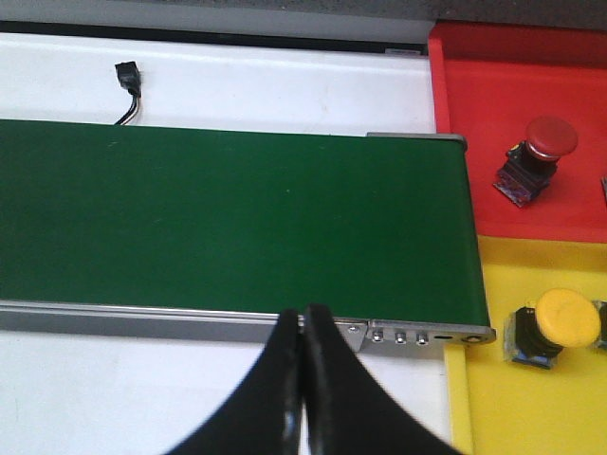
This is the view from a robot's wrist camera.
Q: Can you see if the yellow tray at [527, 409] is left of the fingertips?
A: Nope
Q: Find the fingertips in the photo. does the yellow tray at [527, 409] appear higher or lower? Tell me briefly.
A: In the photo, the yellow tray at [527, 409] appears lower than the fingertips.
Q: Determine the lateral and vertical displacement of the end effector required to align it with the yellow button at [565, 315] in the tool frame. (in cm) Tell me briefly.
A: Move 15.8 cm right and 8.7 cm down.
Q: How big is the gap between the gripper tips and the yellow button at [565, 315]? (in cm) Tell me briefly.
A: The yellow button at [565, 315] is 23.6 cm away.
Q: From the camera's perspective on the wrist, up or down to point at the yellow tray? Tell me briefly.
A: Camera frame says down.
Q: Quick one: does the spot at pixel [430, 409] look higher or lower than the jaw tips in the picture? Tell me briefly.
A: The spot at pixel [430, 409] is lower in the picture.
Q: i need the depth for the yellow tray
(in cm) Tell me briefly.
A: The camera is 33.2 cm from the yellow tray.
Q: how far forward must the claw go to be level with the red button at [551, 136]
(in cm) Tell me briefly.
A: Around 26.1 cm forward.
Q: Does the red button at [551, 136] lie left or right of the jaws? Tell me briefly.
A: Should be right.
